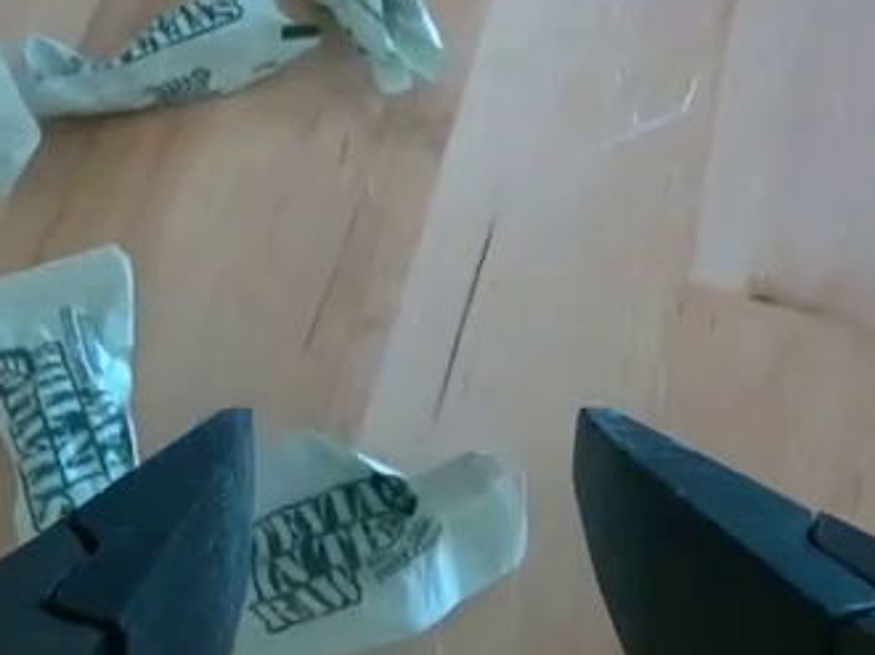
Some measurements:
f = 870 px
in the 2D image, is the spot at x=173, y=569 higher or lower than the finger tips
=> lower
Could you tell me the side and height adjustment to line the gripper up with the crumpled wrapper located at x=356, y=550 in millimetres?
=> left by 10, down by 20
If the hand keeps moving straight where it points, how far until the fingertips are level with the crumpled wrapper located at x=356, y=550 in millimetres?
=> 8
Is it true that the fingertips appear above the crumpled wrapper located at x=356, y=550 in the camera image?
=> yes
